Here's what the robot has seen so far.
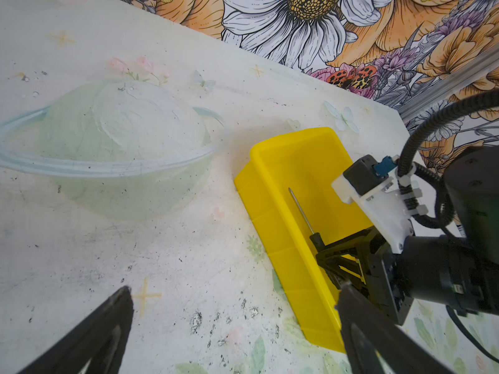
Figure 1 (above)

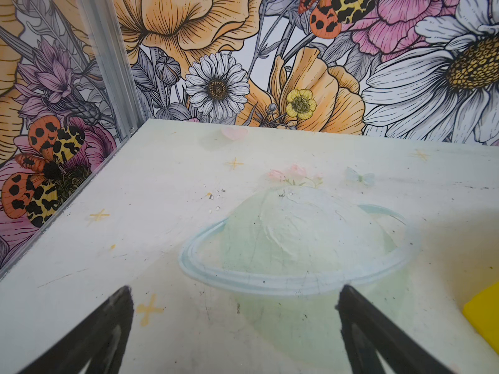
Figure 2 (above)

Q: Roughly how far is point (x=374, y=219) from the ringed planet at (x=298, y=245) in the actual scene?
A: Approximately 11.0cm.
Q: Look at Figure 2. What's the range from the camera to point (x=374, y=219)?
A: Approximately 27.4cm.
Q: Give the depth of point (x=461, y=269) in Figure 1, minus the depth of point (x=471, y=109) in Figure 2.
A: -21.8cm.
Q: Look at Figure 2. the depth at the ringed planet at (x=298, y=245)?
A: Approximately 24.1cm.
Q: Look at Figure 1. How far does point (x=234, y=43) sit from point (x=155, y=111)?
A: Approximately 27.9cm.
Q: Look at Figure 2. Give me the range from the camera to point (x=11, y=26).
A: Approximately 22.3cm.
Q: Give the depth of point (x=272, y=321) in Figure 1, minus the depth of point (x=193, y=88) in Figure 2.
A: -15.8cm.
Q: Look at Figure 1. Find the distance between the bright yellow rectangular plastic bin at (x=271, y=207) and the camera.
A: Approximately 25.4cm.
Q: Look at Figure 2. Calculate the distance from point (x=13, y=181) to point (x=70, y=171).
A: Approximately 8.1cm.
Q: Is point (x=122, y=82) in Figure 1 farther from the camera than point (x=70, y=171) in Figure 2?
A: Nope.
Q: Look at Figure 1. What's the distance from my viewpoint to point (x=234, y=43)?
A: Approximately 45.7cm.
